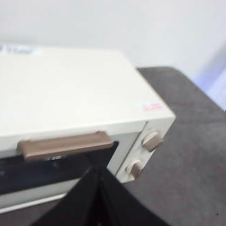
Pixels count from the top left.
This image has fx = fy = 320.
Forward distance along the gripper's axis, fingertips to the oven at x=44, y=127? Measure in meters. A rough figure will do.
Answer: 0.28
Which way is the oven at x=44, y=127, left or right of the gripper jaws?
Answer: left
